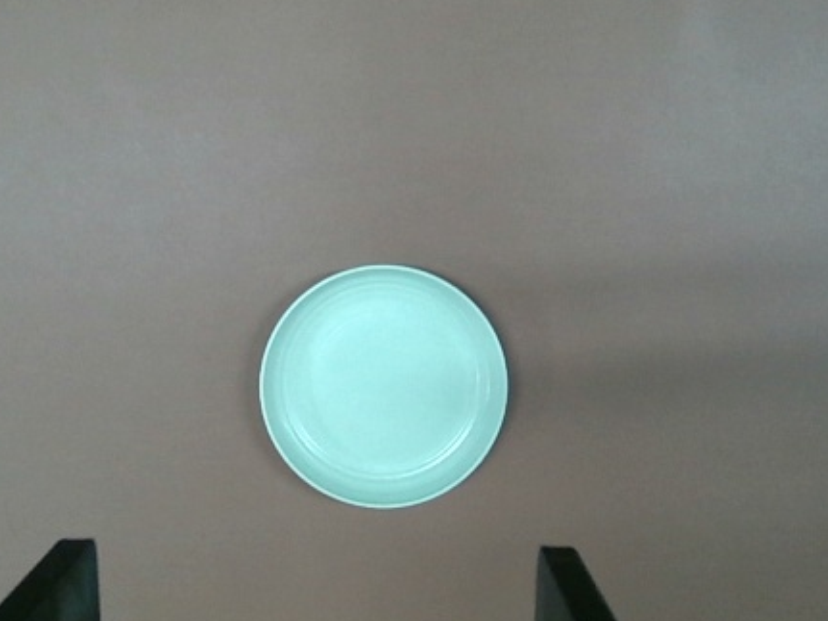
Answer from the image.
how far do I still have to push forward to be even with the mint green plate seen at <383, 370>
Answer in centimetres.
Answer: That'd be 45 cm.
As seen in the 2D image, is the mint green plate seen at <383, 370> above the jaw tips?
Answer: Yes.
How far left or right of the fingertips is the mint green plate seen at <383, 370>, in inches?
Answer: Around 1 in right.
